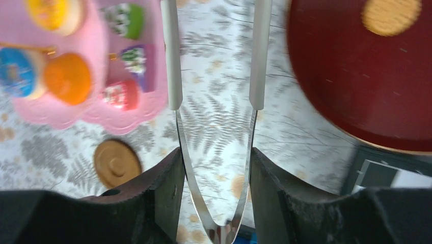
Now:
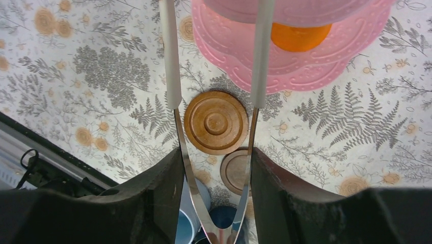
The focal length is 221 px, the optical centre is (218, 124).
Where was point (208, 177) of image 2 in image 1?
hidden
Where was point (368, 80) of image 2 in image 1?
[201, 87]
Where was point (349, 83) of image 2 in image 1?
[189, 96]
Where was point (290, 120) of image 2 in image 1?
[165, 144]
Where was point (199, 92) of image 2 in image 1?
[97, 145]
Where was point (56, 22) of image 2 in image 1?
[4, 130]
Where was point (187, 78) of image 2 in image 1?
[88, 137]
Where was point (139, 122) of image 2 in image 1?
[75, 184]
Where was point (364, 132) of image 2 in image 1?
[223, 133]
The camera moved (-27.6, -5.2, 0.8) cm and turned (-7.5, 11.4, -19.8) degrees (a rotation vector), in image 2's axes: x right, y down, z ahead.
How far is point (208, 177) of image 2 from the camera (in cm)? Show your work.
Same point in image 1: hidden, so can't triangulate
Depth by eye ~ 40.3 cm
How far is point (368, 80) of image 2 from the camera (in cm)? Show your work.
Same point in image 1: (201, 87)
Lens distortion: small
With the camera's turn undone = (201, 87) rotated by (7.5, -11.4, 19.8) degrees = (175, 44)
Shift in x = 175 - 368 = -193 px
Pixels from centre = 175 - 218 = -43 px
Depth = (focal length * move right - pixels from centre * move ahead) / shift = (221 * (-27.6) - (-43) * 0.8) / (-193) = (-6099.6 - (-34.4)) / (-193) = -6065.2 / (-193) = 31.4 cm
